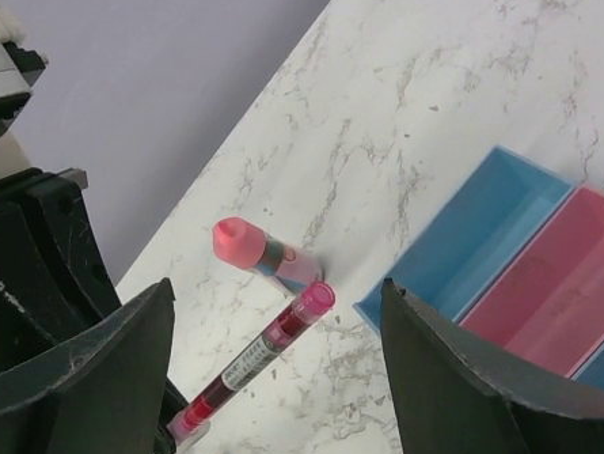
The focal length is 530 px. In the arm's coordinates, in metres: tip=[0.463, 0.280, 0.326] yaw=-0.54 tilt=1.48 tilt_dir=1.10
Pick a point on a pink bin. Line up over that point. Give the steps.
Pink bin: pixel (585, 283)
Going straight down, the gripper lands at: (301, 310)
Offset right in the picture ~ 0.050 m
Offset up in the picture ~ 0.109 m
Picture right, in the arm's axes = (cos(yaw), sin(yaw)) = (cos(-0.54), sin(-0.54)) = (0.858, -0.514)
Picture up, in the arm's axes = (-sin(yaw), cos(yaw)) = (0.514, 0.858)
Move = offset right * picture right + offset up * picture up = 0.050 * (0.858, -0.514) + 0.109 * (0.514, 0.858) = (0.099, 0.068) m
Goal = tip + move = (0.463, 0.280) + (0.099, 0.068) = (0.562, 0.348) m
Distance to move = sqrt(0.099**2 + 0.068**2) = 0.120 m
Lined up before moving (within 0.02 m)? 0.120 >= 0.02, so no
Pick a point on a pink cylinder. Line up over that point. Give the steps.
Pink cylinder: pixel (258, 252)
Going straight down, the gripper lands at: (301, 310)
Offset right in the picture ~ -0.185 m
Offset up in the picture ~ 0.180 m
Picture right, in the arm's axes = (cos(yaw), sin(yaw)) = (cos(-0.54), sin(-0.54)) = (0.858, -0.514)
Picture up, in the arm's axes = (-sin(yaw), cos(yaw)) = (0.514, 0.858)
Move = offset right * picture right + offset up * picture up = -0.185 * (0.858, -0.514) + 0.180 * (0.514, 0.858) = (-0.066, 0.250) m
Goal = tip + move = (0.463, 0.280) + (-0.066, 0.250) = (0.397, 0.530) m
Distance to move = sqrt((-0.066)**2 + 0.250**2) = 0.259 m
Lined up before moving (within 0.02 m)? 0.259 >= 0.02, so no
